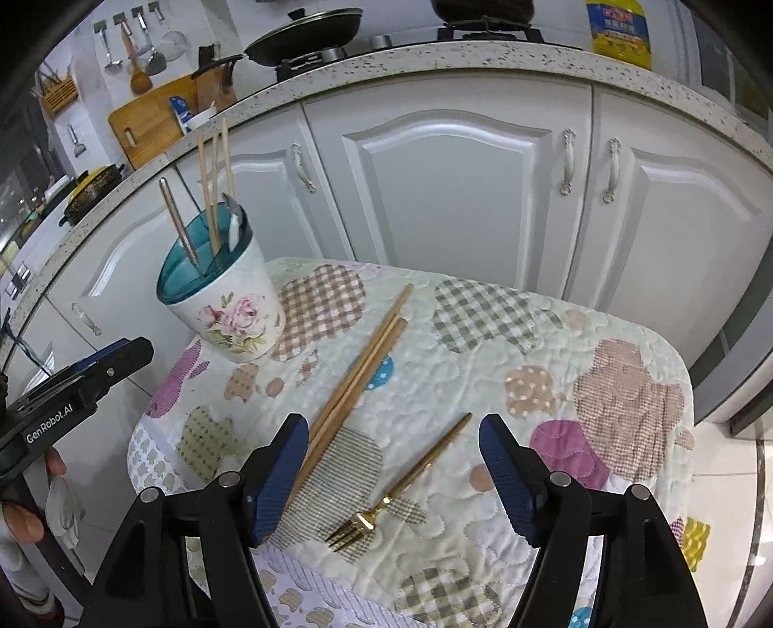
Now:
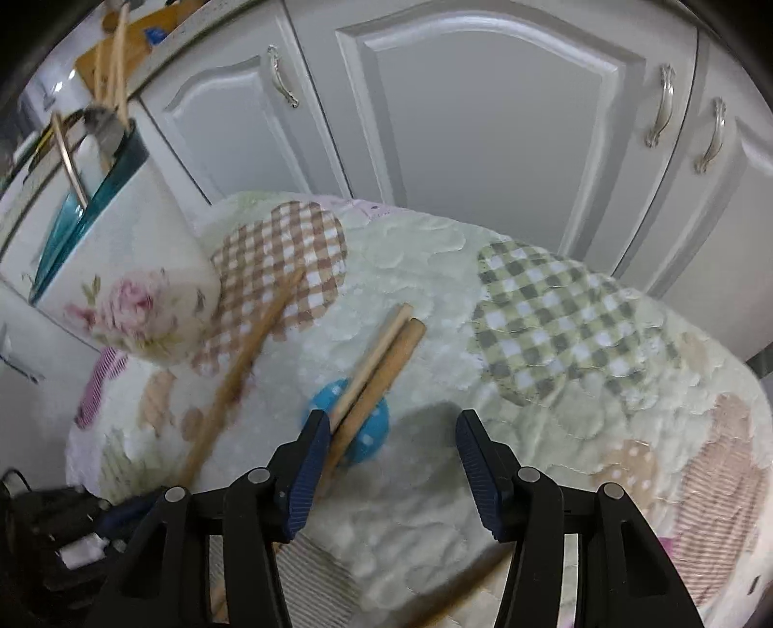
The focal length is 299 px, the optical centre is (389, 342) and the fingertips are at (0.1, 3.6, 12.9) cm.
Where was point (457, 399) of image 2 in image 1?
[426, 353]
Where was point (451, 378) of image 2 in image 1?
[423, 344]
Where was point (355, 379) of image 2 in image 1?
[373, 349]
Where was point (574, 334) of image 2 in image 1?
[487, 318]
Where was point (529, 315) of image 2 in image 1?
[462, 313]
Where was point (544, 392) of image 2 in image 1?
[471, 346]
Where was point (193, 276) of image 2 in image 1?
[274, 304]
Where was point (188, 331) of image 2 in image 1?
[269, 337]
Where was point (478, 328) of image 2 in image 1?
[435, 321]
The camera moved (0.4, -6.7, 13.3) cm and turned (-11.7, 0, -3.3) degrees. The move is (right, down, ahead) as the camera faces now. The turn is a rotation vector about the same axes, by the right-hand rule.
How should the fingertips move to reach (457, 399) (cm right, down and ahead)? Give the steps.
Match in image 1: (426, 353)
Lens distortion: small
With the camera's turn undone = (426, 353) rotated by (11.7, 0, 3.3) degrees = (428, 294)
Parallax in y = 294 - 399 = -105 px
Pixels from centre = 294 - 342 = -48 px
Depth = (focal length × move down - pixels from centre × move ahead) / parallax = (299 × (-6.7) - (-48) × 13.3) / (-105) = (-2003.3 - (-638.4)) / (-105) = -1364.9 / (-105) = 13.0 cm
Right of the camera = (x - centre x) × depth / focal length = (457 - 389) × 13.0 / 299 = 3.0 cm
Down from the camera = (y - centre y) × depth / focal length = (399 - 342) × 13.0 / 299 = 2.5 cm
From the fingertips = (right, down, depth) - fingertips = (3.0, 2.5, 13.0) - (0.1, 3.6, 12.9) = (2.9, -1.1, 0.1) cm
Between the fingers? maybe
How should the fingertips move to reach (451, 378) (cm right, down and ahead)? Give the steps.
Match in image 1: (423, 344)
Lens distortion: small
With the camera's turn undone = (423, 344) rotated by (11.7, 0, 3.3) degrees = (425, 284)
Parallax in y = 284 - 378 = -94 px
Pixels from centre = 284 - 342 = -58 px
Depth = (focal length × move down - pixels from centre × move ahead) / parallax = (299 × (-6.7) - (-58) × 13.3) / (-94) = (-2003.3 - (-771.4)) / (-94) = -1231.9 / (-94) = 13.1 cm
Right of the camera = (x - centre x) × depth / focal length = (451 - 389) × 13.1 / 299 = 2.7 cm
Down from the camera = (y - centre y) × depth / focal length = (378 - 342) × 13.1 / 299 = 1.6 cm
From the fingertips = (right, down, depth) - fingertips = (2.7, 1.6, 13.1) - (0.1, 3.6, 12.9) = (2.6, -2.0, 0.2) cm
Between the fingers? no
